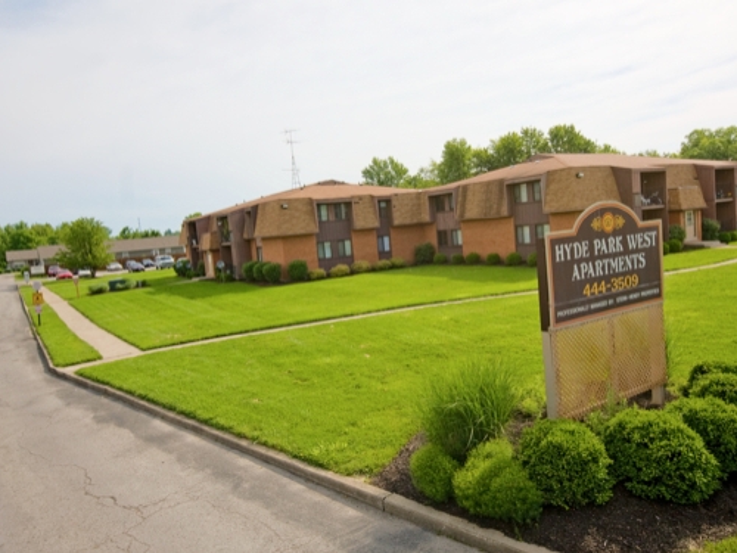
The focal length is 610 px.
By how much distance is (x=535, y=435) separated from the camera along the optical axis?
6645 millimetres

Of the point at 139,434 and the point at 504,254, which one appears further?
the point at 504,254

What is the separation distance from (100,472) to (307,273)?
30734 millimetres

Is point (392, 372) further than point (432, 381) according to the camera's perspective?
Yes

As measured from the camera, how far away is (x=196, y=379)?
14.0 meters

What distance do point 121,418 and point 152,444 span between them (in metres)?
2.25

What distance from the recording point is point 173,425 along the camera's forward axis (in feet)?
37.0

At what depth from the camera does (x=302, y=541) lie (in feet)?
21.1

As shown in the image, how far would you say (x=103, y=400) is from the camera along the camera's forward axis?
45.2 ft

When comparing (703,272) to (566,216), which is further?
(566,216)

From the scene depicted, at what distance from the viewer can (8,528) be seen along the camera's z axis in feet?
24.9

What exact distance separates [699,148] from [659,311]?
72.7 m

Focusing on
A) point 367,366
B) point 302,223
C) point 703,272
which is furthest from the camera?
point 302,223

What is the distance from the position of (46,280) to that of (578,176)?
62795 mm

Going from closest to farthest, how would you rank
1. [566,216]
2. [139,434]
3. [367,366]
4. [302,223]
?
1. [139,434]
2. [367,366]
3. [566,216]
4. [302,223]

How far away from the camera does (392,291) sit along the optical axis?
28.7 m

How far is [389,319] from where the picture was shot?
19238 millimetres

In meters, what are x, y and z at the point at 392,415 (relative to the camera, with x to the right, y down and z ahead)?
(0.39, 2.20, 9.75)

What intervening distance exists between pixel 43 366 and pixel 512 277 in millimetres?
19624

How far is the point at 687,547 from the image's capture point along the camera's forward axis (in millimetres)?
5284

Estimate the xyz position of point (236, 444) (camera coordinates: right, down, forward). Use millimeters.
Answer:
(-2029, 2593, 9576)

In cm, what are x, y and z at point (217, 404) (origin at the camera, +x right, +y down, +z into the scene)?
(-281, 239, 1158)

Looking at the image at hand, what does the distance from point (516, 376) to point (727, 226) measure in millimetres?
38004
